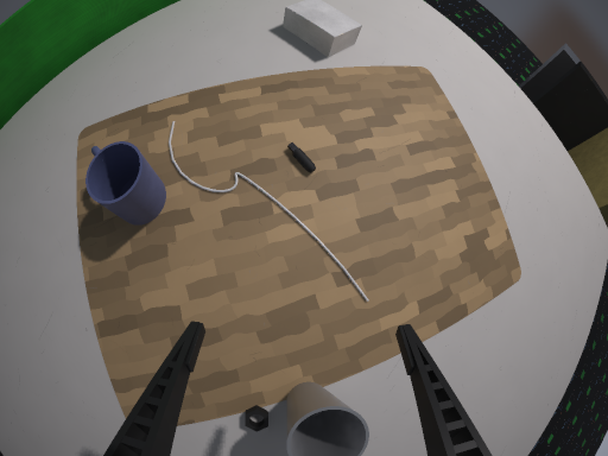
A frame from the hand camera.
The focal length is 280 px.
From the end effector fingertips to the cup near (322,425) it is 0.212m.
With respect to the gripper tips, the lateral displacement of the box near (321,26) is 0.029m right.
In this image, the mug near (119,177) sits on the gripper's left.
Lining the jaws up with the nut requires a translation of 0.053m left and 0.219m down.
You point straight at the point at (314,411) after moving 0.009m right and 0.116m down.
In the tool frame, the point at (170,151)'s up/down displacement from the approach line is 0.029m up.
